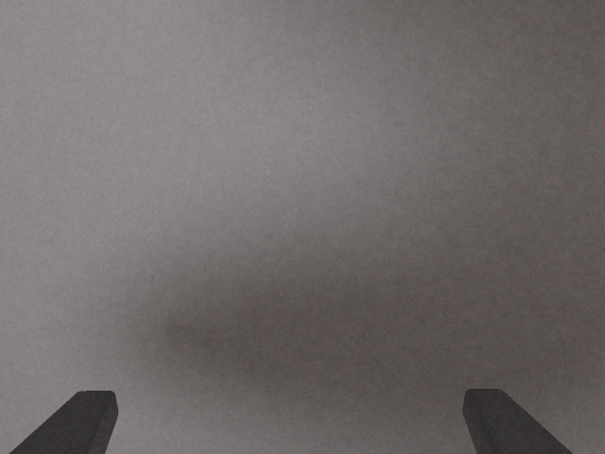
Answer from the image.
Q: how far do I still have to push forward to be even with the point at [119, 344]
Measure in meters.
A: 0.024 meters ahead.
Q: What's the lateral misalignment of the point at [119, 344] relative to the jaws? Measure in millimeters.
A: It's 38 millimeters left.
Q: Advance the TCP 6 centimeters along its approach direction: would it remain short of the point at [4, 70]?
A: Nope
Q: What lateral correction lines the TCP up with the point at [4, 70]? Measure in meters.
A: It's 0.048 meters left.
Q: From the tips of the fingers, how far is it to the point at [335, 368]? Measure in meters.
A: 0.030 meters from the fingertips.
